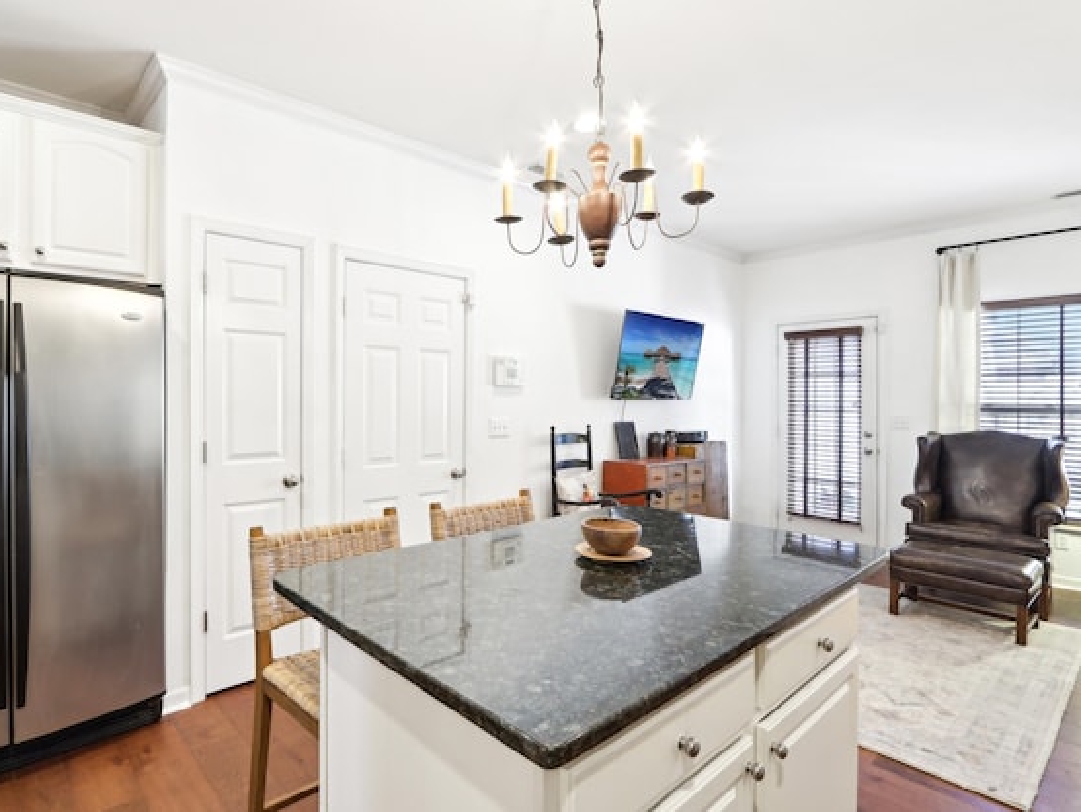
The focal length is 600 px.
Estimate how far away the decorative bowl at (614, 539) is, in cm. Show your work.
Endpoints: (582, 534), (641, 534)
Real span ≈ 15.9 cm
Span in the image = 641 - 582 = 59 px
Depth = focal length × real span / span in the image = 600 × 15.9 / 59 = 161.7 cm
